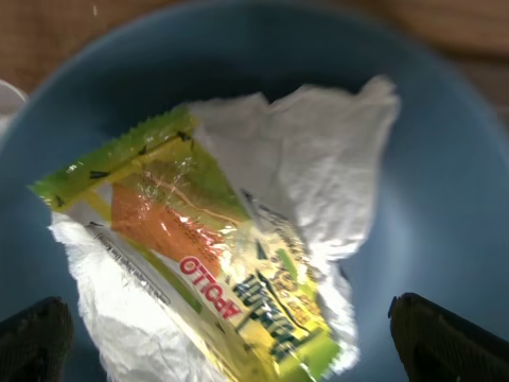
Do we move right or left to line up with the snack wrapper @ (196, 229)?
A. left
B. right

A

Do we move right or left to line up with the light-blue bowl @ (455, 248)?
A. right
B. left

A

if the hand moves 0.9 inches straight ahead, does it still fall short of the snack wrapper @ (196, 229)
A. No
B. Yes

B

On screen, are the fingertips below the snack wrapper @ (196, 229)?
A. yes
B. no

A

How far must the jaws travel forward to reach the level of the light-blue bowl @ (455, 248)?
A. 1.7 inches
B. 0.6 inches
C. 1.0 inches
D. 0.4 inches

A

